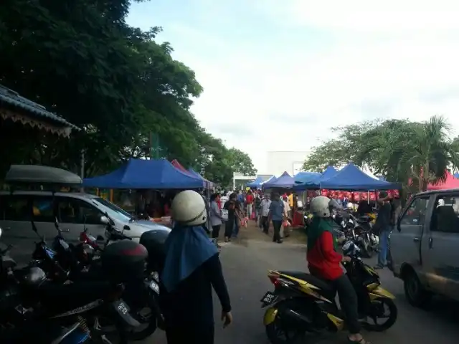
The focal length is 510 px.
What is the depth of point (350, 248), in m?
6.26
